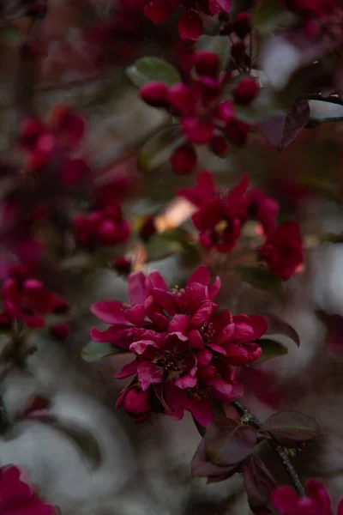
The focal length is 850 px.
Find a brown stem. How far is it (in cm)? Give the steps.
Position in the image: (273, 445)
Edges: (237, 401), (304, 493)
Size in pixels = sqrt((304 - 237)^2 + (493 - 401)^2) = 114 px
True size: about 5.0 cm
Depth = focal length * true size / size in pixels = 850 * 5.0 / 114 = 37.3 cm
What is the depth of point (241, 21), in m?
0.44
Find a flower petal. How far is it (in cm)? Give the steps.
Position in the image: (110, 312)
Edges: (92, 305), (127, 319)
Size in pixels = sqrt((127 - 92)^2 + (319 - 305)^2) = 38 px
True size: about 1.8 cm
Depth = focal length * true size / size in pixels = 850 * 1.8 / 38 = 40.3 cm
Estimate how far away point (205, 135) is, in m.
0.47
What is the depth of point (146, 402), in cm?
36.9
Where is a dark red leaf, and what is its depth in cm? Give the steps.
Position in the image: (292, 426)
Edges: (264, 422), (320, 429)
Size in pixels = sqrt((320 - 264)^2 + (429 - 422)^2) = 56 px
True size: about 2.4 cm
Depth = focal length * true size / size in pixels = 850 * 2.4 / 56 = 36.4 cm
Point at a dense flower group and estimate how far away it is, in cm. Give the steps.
Position in the image: (177, 346)
Edges: (100, 301), (241, 385)
Size in pixels = sqrt((241 - 100)^2 + (385 - 301)^2) = 164 px
True size: about 7.2 cm
Depth = focal length * true size / size in pixels = 850 * 7.2 / 164 = 37.3 cm
